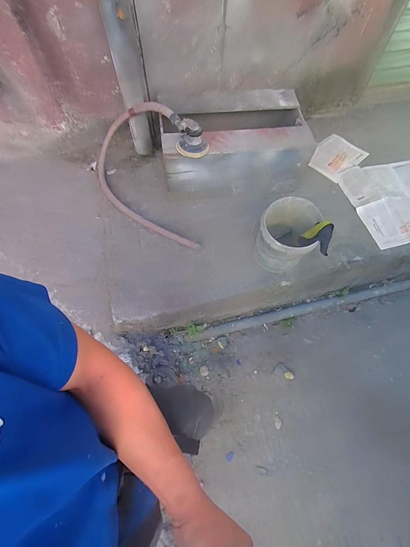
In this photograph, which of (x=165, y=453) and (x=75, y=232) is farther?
(x=75, y=232)

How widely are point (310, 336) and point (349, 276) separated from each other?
39.3 cm

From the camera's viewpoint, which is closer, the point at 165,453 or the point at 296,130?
the point at 165,453

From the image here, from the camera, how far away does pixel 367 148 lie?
1.64 metres

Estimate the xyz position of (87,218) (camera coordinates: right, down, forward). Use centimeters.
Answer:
(-61.3, -28.9, 136.7)

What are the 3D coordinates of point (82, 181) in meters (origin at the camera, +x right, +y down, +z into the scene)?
(-0.679, -0.510, 1.456)

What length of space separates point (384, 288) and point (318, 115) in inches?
48.76

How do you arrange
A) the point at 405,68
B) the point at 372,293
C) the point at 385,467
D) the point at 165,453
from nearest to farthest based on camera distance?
the point at 165,453 < the point at 385,467 < the point at 372,293 < the point at 405,68

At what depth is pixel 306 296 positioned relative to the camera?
1.50 meters

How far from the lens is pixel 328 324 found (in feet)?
4.95

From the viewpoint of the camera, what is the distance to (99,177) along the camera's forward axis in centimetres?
149.9

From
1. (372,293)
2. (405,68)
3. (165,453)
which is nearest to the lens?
(165,453)

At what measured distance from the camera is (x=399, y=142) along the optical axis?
1633mm

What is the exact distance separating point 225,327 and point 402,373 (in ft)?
3.19

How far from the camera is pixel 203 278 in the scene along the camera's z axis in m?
1.24

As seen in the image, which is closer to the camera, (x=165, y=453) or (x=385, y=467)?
(x=165, y=453)

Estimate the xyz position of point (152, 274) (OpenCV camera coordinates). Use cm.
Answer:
(-25.2, 0.5, 125.3)

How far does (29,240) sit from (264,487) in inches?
63.74

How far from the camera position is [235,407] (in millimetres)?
1314

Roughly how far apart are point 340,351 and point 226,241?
0.88 meters

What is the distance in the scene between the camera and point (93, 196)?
1.45 metres

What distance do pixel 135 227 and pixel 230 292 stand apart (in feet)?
1.89

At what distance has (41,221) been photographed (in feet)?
4.42
